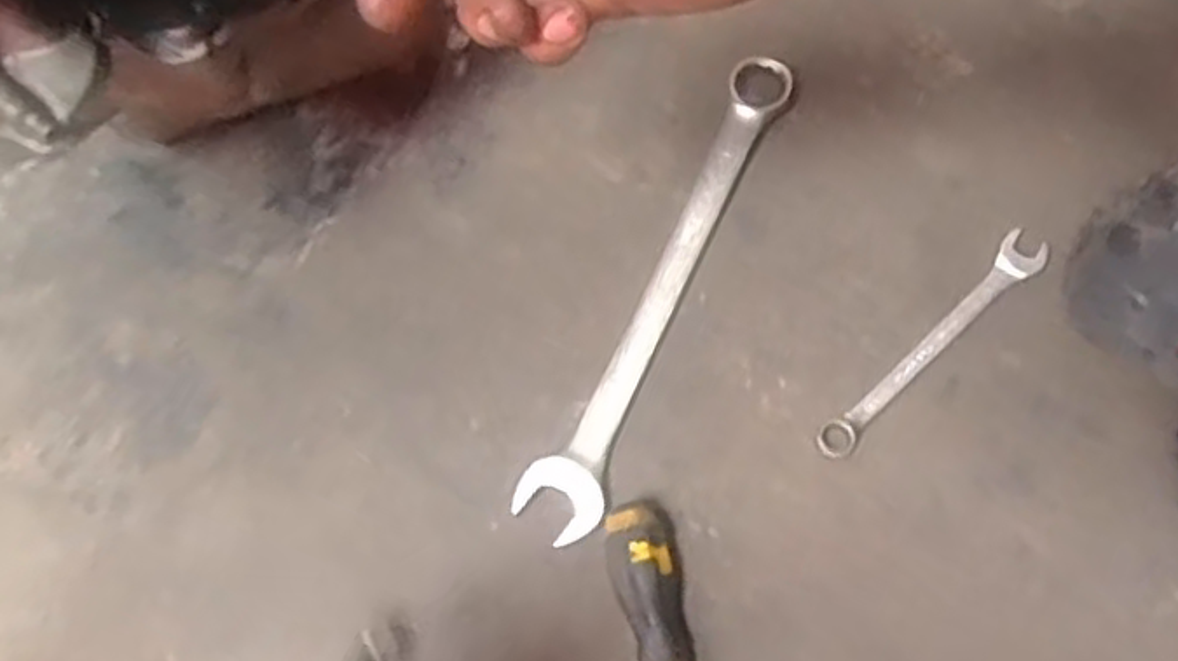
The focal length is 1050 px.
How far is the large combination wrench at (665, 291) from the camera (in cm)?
56.1
